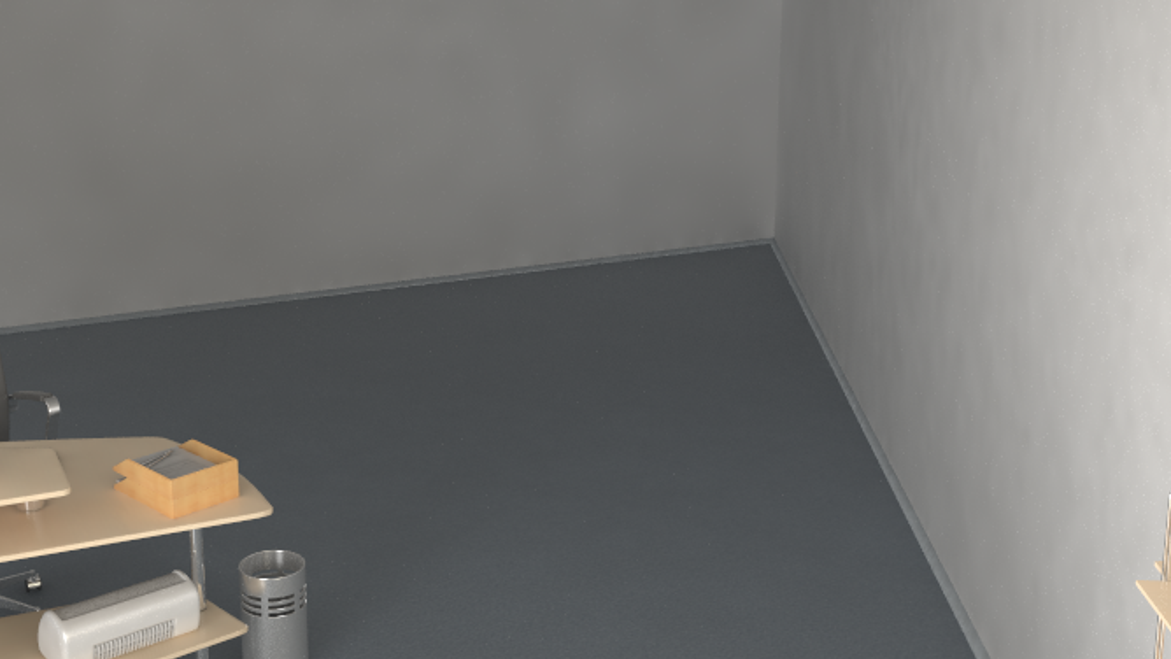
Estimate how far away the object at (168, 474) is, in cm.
450.3
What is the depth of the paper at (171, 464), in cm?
450.7
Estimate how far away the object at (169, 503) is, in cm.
451.5
